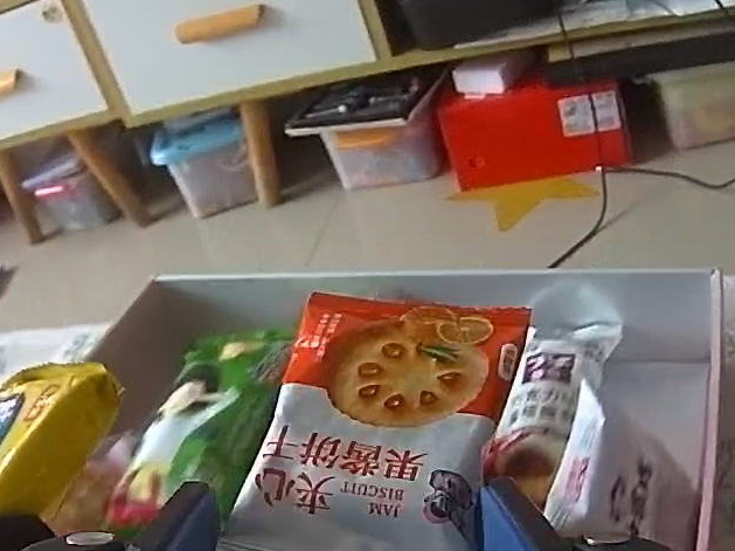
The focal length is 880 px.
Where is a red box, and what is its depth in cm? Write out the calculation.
Position in the image: (526, 133)
Opposite edges: (444, 142), (624, 112)
Span in the image = sqrt((624 - 444)^2 + (142 - 112)^2) = 182 px
Actual span: about 22.2 cm
Distance from the camera = focal length * actual span / span in the image = 880 * 22.2 / 182 = 107.3 cm
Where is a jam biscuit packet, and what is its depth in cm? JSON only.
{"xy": [358, 497], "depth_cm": 13.5}
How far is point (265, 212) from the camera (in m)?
1.216
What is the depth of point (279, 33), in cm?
102.1
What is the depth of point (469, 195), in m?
1.084
